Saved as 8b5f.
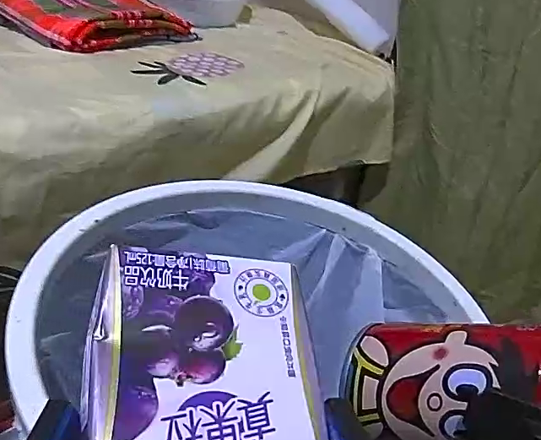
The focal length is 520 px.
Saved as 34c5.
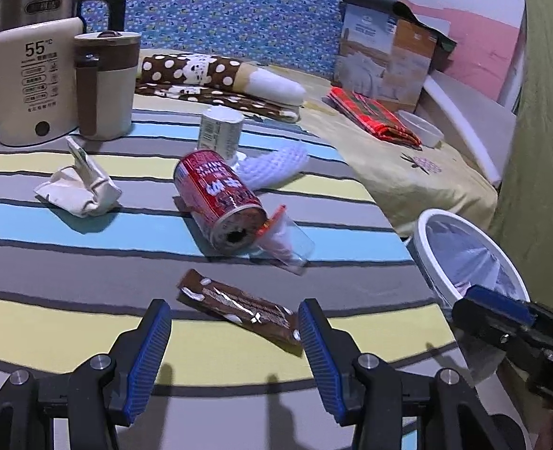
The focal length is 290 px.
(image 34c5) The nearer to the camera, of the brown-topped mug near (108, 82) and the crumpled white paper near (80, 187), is the crumpled white paper.
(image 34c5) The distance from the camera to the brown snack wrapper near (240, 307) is eighteen centimetres.
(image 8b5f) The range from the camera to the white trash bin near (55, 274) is twenty-three centimetres.
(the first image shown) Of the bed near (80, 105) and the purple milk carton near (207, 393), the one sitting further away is the bed.
